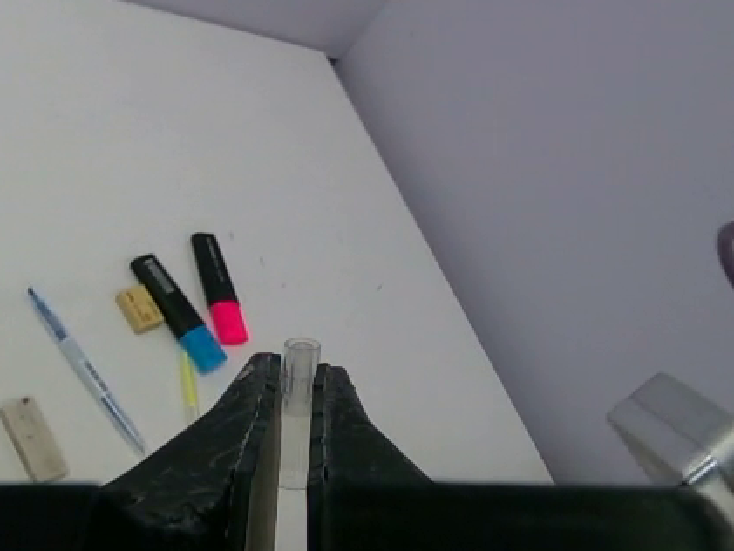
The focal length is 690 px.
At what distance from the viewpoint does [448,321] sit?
0.775m

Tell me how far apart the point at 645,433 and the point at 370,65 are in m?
0.798

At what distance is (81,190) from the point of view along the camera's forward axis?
0.538 m

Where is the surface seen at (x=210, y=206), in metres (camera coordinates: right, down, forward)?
(-0.145, -0.063, 0.626)

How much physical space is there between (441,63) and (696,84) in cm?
29.8

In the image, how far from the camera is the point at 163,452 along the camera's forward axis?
0.092 meters

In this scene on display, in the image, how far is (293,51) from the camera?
34.79 inches

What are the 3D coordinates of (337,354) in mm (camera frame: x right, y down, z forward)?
(-28, 73, 628)

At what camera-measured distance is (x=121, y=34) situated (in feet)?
2.229

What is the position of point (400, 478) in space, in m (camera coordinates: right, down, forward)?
(0.004, 0.025, 0.084)

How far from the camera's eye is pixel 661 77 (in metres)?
0.693

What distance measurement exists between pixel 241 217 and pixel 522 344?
364mm

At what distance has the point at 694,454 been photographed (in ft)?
0.626

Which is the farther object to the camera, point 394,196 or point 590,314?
point 394,196

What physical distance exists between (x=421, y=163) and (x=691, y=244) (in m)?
0.337

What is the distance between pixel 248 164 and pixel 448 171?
27.5 cm

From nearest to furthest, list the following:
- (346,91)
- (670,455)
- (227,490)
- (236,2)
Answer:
1. (227,490)
2. (670,455)
3. (236,2)
4. (346,91)

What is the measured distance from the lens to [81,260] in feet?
1.645

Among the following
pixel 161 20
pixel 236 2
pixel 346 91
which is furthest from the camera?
pixel 346 91

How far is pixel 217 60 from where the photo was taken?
76.1cm

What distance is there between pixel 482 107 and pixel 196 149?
35.1cm

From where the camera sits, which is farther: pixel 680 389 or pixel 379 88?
pixel 379 88

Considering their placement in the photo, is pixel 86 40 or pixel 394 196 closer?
pixel 86 40
